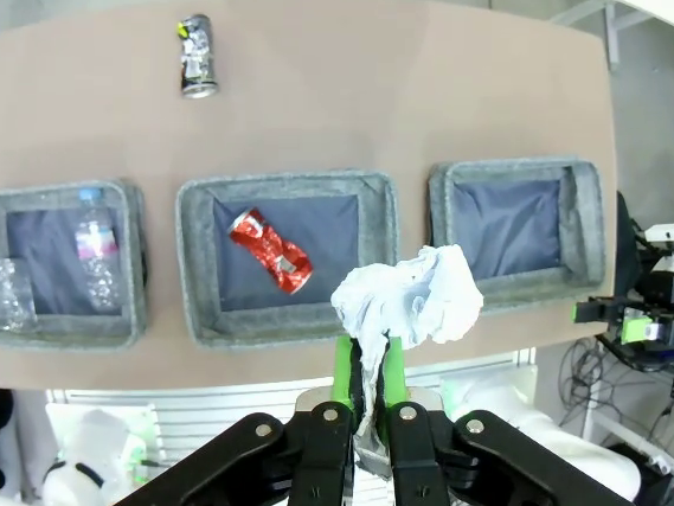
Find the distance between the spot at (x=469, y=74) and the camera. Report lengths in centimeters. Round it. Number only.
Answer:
64
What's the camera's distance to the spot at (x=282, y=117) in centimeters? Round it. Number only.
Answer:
59
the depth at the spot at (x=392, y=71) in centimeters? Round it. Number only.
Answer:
61
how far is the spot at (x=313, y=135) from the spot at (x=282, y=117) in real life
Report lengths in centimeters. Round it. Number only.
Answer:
5
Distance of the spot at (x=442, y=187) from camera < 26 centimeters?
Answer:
No
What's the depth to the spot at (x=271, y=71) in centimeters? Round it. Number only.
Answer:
58
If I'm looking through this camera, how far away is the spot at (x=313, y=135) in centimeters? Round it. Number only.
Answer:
61
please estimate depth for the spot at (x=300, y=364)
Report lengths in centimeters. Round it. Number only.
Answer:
64
